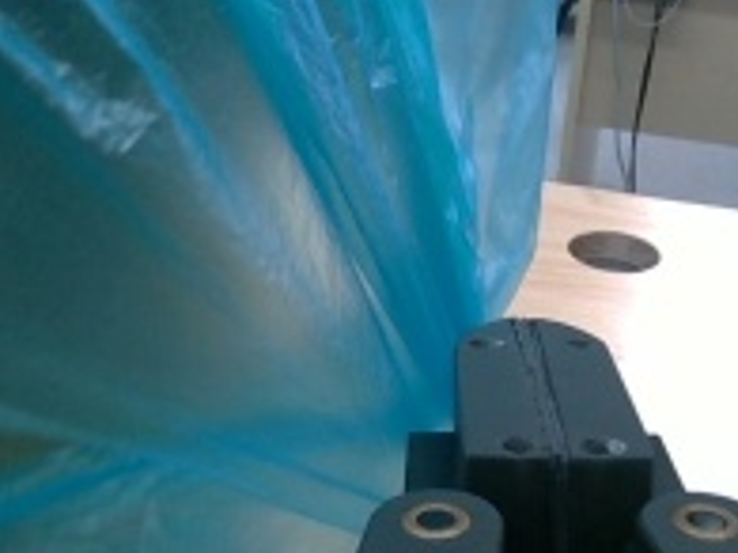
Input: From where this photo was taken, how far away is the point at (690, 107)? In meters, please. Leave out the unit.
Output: 1.537
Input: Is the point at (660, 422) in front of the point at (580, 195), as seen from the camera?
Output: Yes
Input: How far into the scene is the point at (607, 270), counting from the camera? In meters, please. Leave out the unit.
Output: 0.419
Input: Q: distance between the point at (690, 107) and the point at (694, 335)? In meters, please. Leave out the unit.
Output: 1.308
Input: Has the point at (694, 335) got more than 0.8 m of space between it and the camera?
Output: No
